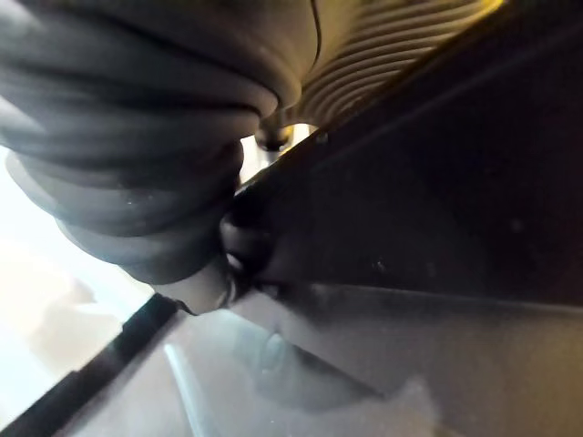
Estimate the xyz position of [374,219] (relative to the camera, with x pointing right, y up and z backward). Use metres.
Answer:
(0.021, 0.002, -0.063)

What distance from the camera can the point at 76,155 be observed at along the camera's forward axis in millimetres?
48

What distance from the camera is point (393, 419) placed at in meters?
0.067

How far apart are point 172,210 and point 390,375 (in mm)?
68

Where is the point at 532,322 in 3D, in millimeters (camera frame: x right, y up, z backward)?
(44, -17, -49)

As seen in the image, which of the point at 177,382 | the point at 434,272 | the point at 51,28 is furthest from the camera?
the point at 177,382

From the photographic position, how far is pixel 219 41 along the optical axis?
4.6 cm

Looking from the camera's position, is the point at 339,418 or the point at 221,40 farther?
the point at 339,418

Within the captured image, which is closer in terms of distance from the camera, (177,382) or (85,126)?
(85,126)

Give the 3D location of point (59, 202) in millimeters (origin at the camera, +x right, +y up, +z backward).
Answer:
(-46, 6, -56)

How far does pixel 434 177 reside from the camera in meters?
0.050

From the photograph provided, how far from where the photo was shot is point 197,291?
0.082 meters

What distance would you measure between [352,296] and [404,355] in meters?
0.019

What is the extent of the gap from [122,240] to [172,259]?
1.2 cm

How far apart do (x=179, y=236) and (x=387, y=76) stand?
0.075 metres

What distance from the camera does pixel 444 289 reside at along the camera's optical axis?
60mm

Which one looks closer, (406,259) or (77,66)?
(77,66)

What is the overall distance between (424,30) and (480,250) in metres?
0.057

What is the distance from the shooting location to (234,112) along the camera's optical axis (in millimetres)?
59

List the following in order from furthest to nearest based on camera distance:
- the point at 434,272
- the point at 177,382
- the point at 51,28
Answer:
1. the point at 177,382
2. the point at 434,272
3. the point at 51,28

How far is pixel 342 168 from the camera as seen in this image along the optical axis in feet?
0.203

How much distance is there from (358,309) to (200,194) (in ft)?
0.172

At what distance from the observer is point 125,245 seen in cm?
6.4
